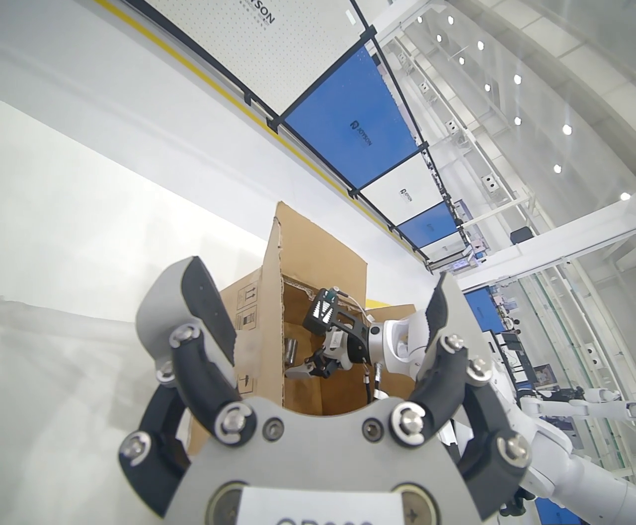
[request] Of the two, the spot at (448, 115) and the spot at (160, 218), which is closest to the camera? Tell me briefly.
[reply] The spot at (160, 218) is in front.
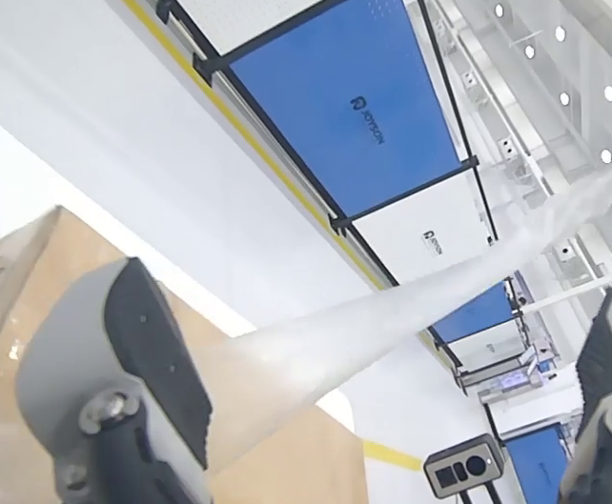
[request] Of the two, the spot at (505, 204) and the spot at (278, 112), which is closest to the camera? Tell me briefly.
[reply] The spot at (278, 112) is in front.
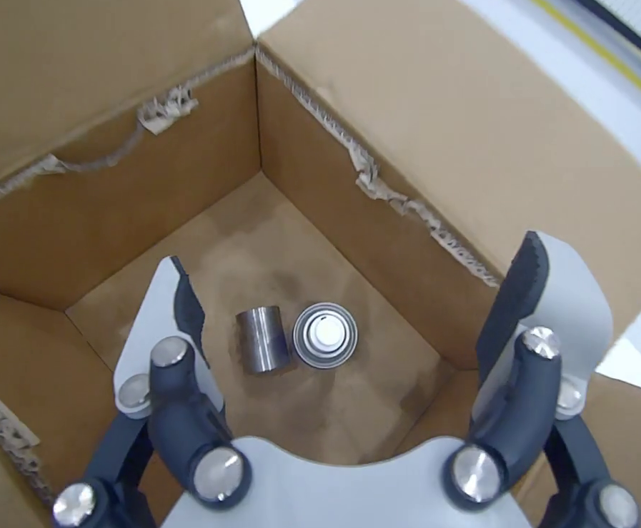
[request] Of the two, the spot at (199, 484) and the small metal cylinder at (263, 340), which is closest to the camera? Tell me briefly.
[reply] The spot at (199, 484) is in front.
